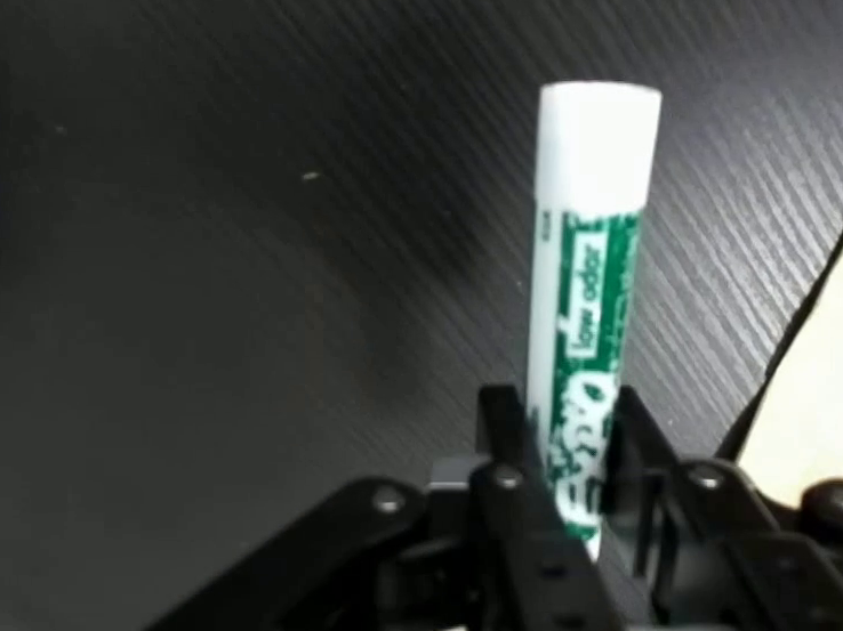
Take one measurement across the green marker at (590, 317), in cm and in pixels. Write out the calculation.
Real size: about 1.6 cm
Opposite edges: (531, 310), (625, 321)
Size in pixels = sqrt((625 - 531)^2 + (321 - 310)^2) = 95 px
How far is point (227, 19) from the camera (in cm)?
18.1
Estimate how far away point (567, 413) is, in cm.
15.1
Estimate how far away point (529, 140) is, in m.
0.192
